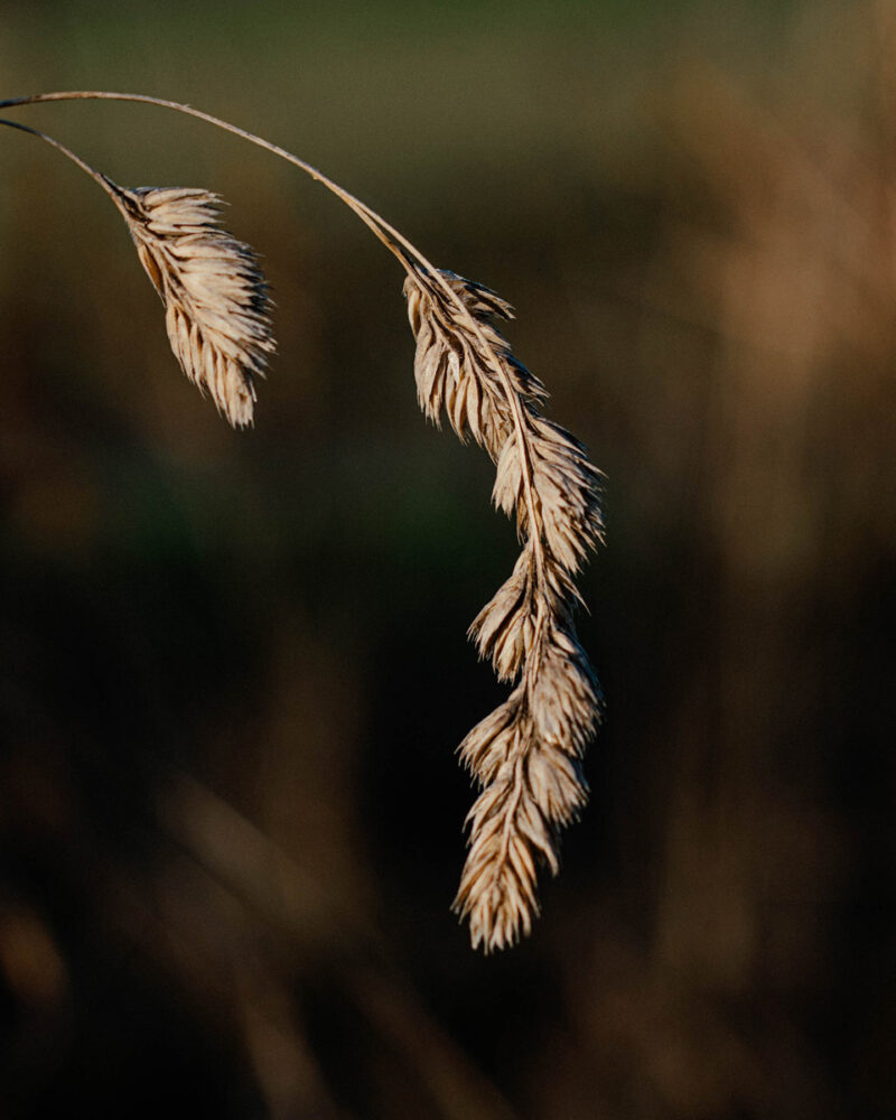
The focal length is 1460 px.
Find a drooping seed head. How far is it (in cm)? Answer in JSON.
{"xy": [203, 292], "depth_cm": 12.1}
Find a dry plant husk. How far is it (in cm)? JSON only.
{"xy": [522, 606], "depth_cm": 12.0}
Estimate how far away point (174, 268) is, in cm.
12.2
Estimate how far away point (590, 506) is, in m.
0.120
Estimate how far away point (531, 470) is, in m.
0.116
